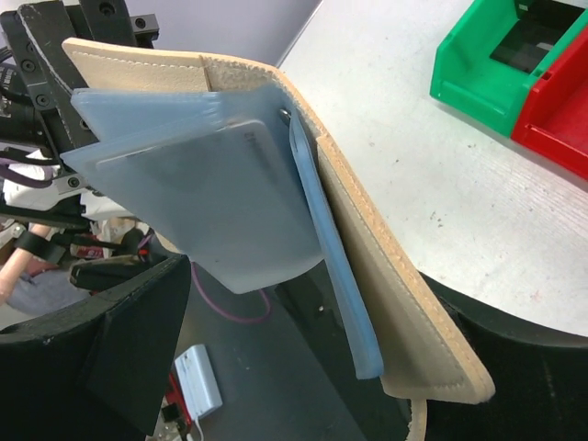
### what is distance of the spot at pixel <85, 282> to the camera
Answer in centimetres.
Approximately 68.9 cm.

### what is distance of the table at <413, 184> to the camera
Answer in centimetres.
Approximately 50.2 cm.

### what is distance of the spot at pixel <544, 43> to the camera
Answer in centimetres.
Approximately 42.6 cm.

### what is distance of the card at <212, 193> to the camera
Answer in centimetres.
Approximately 12.8 cm.

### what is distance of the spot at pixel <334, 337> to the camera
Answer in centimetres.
Approximately 53.9 cm.

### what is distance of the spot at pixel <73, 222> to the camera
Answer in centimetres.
Approximately 53.3 cm.

